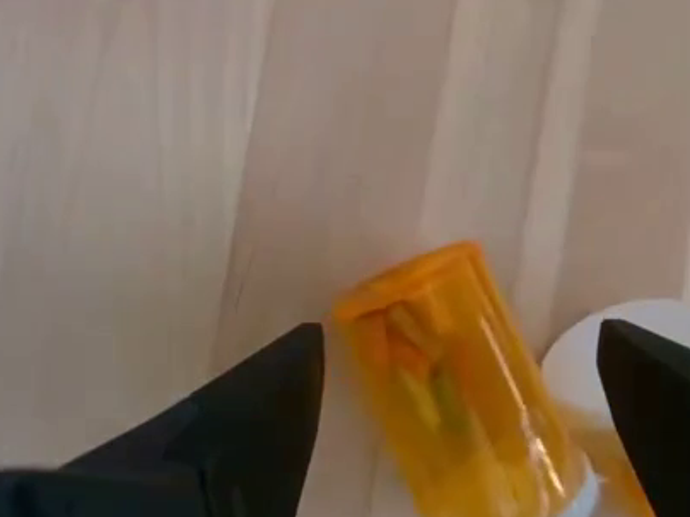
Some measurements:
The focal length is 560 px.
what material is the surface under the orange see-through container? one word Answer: Wood
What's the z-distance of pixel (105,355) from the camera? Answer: Approx. 0.131 meters
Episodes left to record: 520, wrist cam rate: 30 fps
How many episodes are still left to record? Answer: 520 episodes
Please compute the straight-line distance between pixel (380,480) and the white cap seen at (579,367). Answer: Approx. 0.064 meters
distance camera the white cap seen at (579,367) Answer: Approx. 0.149 meters
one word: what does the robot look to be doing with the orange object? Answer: Grasping
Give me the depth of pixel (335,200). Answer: Approx. 0.139 meters
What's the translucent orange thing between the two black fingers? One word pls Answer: Bottle
